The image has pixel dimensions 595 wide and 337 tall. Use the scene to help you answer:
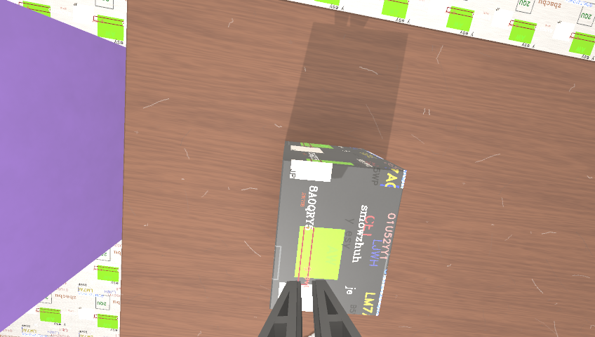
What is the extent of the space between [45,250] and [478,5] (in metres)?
1.440

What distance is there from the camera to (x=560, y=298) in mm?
270

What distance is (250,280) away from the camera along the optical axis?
25.3 centimetres

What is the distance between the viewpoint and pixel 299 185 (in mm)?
141

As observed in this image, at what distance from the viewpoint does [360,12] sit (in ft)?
2.973

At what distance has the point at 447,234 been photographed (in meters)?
0.249

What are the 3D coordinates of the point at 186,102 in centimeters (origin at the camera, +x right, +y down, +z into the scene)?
(-9.3, -5.6, 21.4)

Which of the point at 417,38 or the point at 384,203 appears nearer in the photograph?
the point at 384,203

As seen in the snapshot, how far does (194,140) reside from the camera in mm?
222

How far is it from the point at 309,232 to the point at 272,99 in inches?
4.77

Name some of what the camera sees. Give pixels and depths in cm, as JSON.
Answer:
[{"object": "box", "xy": [336, 223], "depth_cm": 14.6}]

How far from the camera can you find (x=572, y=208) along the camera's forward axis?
248 mm

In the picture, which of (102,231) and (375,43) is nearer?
(375,43)

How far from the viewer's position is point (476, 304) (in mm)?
268

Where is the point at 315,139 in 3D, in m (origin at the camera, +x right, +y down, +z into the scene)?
(0.016, -0.026, 0.225)

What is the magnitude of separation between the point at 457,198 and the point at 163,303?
30.4cm

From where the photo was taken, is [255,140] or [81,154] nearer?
[255,140]

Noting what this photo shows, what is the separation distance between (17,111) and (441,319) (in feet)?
2.281
